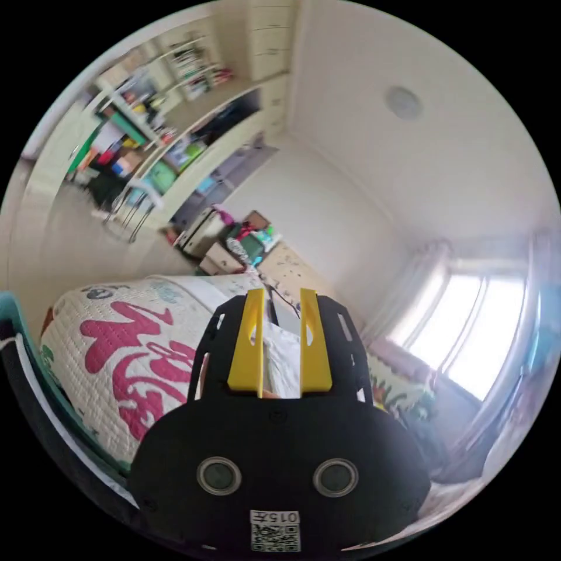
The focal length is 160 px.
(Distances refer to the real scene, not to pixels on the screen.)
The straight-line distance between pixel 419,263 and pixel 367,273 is 1.21 m.
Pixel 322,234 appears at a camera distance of 3.10 m.
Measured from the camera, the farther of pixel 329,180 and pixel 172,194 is pixel 329,180.
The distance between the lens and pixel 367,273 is 3.21 m.
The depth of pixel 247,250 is 2.57 m.
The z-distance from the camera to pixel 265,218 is 2.96 m.
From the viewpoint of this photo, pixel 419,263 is 2.77 m away.
